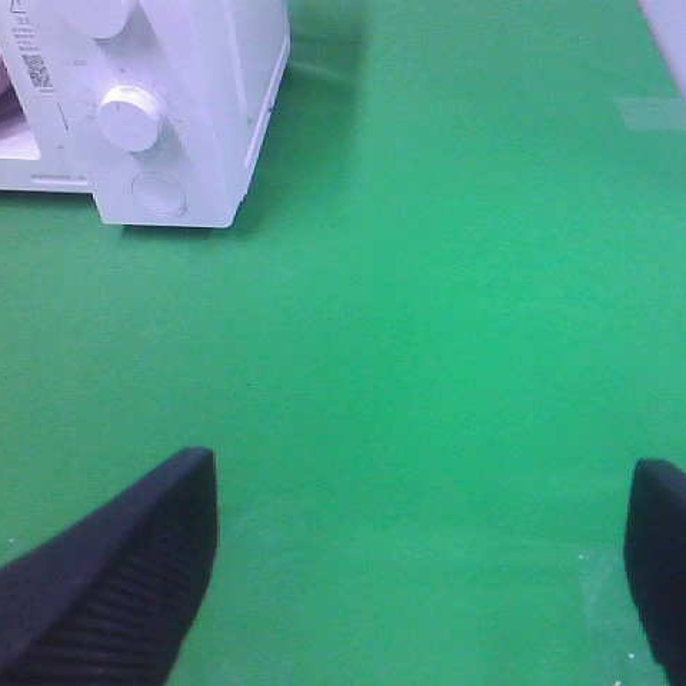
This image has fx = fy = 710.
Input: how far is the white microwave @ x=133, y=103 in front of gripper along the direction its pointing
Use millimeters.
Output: Approx. 343mm
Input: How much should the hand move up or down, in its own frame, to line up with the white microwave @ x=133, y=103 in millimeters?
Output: Up 38mm
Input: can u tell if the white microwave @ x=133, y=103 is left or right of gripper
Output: Left
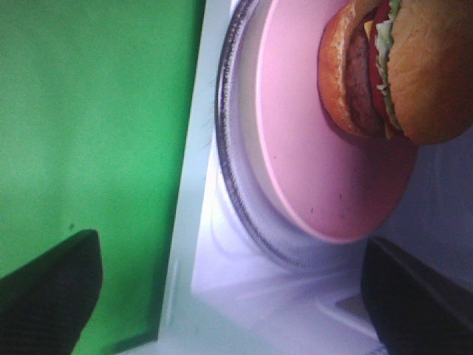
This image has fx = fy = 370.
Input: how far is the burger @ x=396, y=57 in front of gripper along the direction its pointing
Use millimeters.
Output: Approx. 132mm
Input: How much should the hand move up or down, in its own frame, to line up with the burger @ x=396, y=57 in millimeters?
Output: Up 52mm
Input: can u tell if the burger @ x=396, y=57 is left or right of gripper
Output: Right
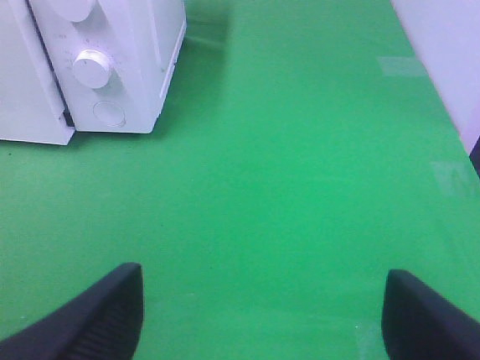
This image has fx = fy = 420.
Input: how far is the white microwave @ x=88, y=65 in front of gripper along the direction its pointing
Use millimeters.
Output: Approx. 344mm
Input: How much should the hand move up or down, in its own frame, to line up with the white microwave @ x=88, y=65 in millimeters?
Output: Up 34mm
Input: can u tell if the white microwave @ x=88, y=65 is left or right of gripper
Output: Left
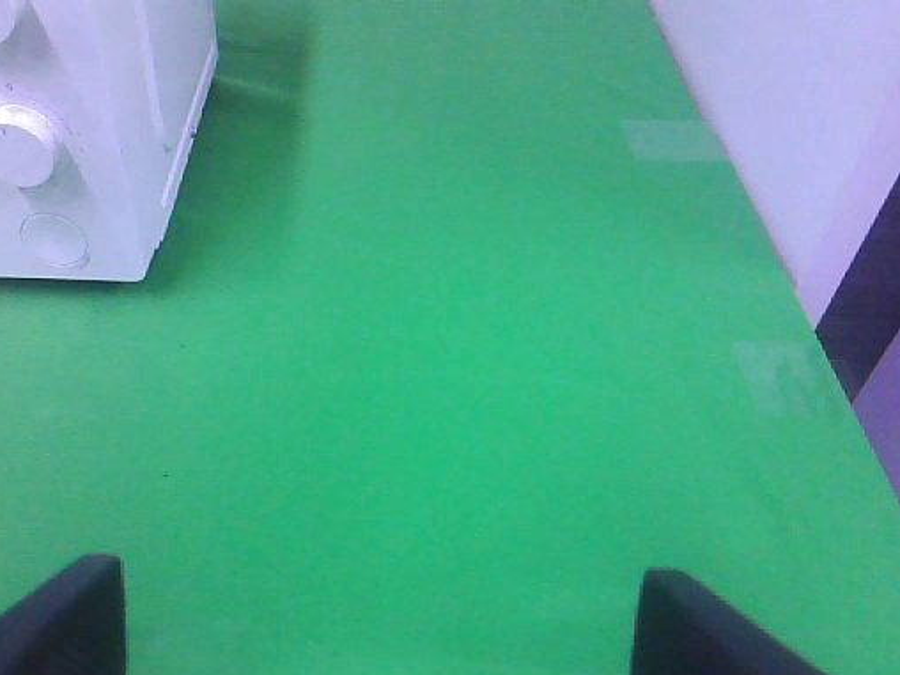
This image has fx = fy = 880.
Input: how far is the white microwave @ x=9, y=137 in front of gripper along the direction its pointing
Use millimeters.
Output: Approx. 343mm
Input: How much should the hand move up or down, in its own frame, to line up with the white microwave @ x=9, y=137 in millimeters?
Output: Up 34mm
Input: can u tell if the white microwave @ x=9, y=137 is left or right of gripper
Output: Left
